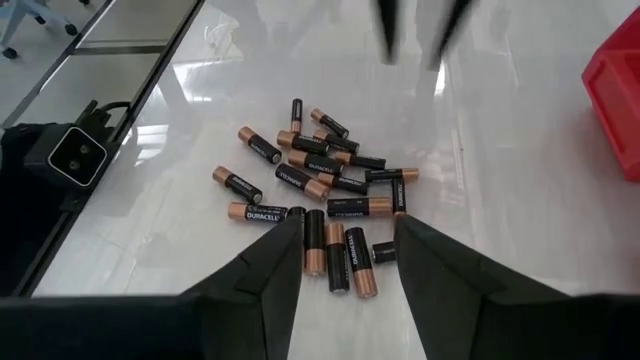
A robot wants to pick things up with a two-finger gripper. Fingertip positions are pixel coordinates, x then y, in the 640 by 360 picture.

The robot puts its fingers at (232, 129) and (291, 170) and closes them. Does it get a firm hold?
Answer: No

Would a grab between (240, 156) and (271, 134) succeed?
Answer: Yes

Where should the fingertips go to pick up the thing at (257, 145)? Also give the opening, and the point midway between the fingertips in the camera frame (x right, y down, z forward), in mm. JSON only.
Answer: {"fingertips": [[243, 154], [270, 137]], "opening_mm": 30, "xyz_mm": [-57, -30, 306]}

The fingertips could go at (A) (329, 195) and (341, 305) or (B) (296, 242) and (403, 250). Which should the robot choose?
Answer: B

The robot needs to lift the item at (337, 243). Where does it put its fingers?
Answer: [[291, 230], [407, 241]]

